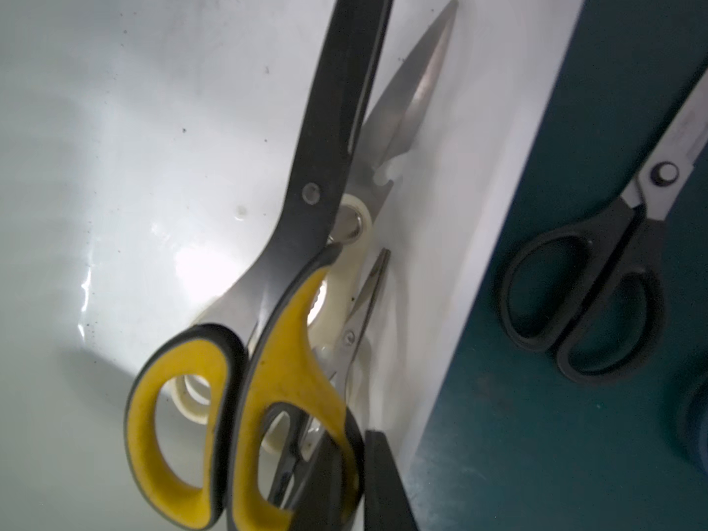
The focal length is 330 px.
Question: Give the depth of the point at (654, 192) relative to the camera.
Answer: around 15.2 centimetres

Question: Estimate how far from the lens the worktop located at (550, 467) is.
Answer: around 16.5 centimetres

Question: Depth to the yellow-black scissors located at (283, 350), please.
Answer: around 8.2 centimetres

